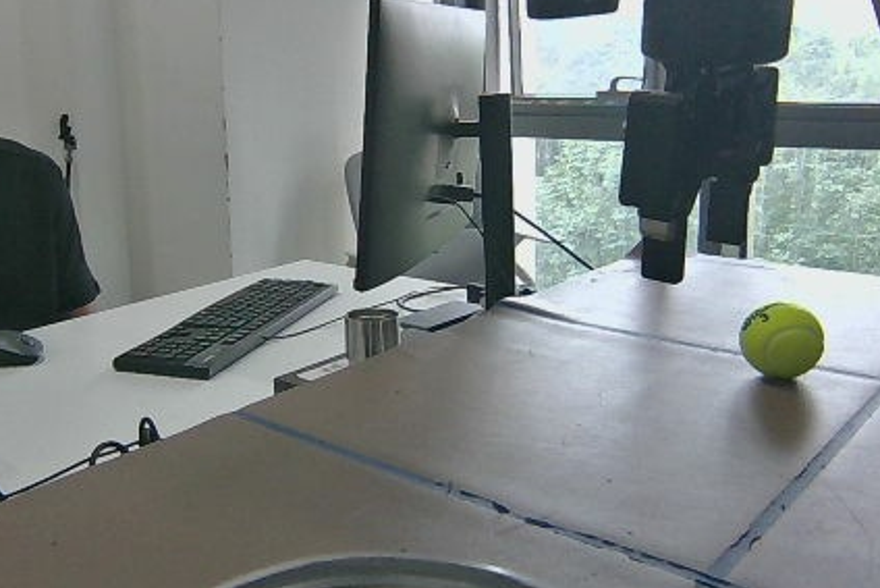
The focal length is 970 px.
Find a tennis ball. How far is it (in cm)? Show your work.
Pixel: (781, 337)
Edges: (754, 367), (809, 312)
Span in the image = sqrt((809 - 754)^2 + (367 - 312)^2) = 78 px
Actual span: about 6.4 cm
Depth = focal length * actual span / span in the image = 970 * 6.4 / 78 = 79.6 cm
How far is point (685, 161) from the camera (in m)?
0.505
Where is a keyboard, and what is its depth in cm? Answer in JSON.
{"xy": [237, 323], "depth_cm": 137.2}
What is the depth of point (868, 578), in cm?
52.9
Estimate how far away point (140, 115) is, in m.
2.657
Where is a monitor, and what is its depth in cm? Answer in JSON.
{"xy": [426, 46], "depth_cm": 115.7}
